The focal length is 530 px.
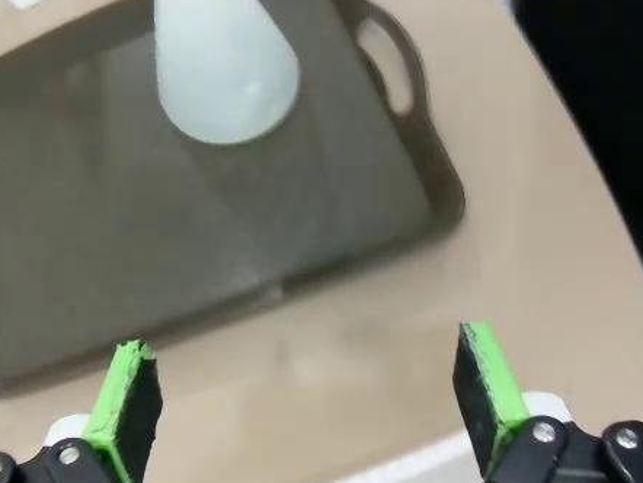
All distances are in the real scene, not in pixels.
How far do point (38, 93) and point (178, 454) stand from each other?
1.042ft

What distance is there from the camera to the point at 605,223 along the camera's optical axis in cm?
36.1

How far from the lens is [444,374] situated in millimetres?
342

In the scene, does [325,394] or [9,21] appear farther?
[9,21]

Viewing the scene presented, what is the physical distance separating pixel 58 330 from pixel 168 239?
109mm

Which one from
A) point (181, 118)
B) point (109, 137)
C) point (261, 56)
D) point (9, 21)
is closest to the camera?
point (261, 56)

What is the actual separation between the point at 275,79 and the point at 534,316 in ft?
0.79

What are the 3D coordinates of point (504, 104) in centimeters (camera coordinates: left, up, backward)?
(-14.3, 10.6, -38.6)

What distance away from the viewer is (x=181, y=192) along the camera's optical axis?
37.2 cm

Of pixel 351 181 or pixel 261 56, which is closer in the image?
pixel 261 56

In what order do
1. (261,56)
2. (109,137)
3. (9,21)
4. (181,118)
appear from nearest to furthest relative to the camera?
1. (261,56)
2. (181,118)
3. (109,137)
4. (9,21)

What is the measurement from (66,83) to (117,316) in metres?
0.21

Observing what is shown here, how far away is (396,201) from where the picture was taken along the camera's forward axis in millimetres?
366

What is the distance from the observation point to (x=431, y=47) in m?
0.40

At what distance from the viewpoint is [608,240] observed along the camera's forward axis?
1.173ft

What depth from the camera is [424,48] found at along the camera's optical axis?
399 mm

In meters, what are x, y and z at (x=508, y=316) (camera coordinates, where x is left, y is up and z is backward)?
(-0.130, -0.052, -0.349)

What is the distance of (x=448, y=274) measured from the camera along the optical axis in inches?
14.07

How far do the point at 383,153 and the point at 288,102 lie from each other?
77 mm

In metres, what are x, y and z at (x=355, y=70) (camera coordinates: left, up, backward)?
(-0.027, 0.131, -0.390)

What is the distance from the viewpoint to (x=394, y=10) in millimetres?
409

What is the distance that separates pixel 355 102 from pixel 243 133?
3.43 inches

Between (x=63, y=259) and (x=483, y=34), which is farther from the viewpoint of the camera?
(x=483, y=34)
